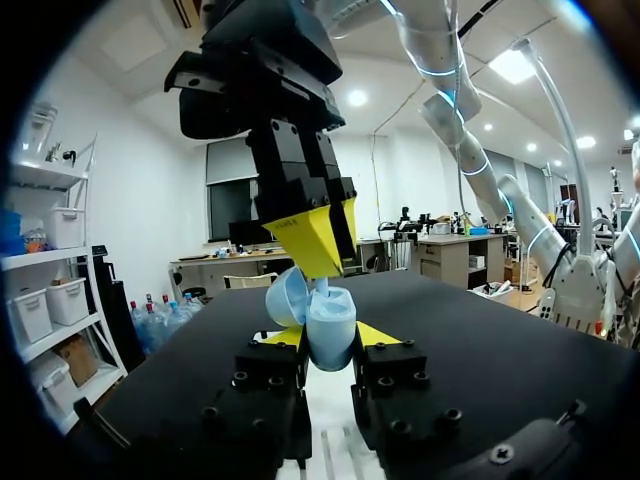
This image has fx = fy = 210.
[INFO] lens-to-point (360, 168) distance: 3.0 m.
[INFO] camera-nearest of point (416, 129) and point (439, 233): Point (439, 233).
[INFO] point (350, 106) depth (from camera): 2.2 m.
[INFO] estimated depth of point (487, 120): 2.1 m.
[INFO] point (394, 192) z-depth: 3.0 m.
[INFO] sensor-to-point (319, 353) distance: 0.1 m.
[INFO] distance point (319, 353) to point (487, 120): 3.7 m.
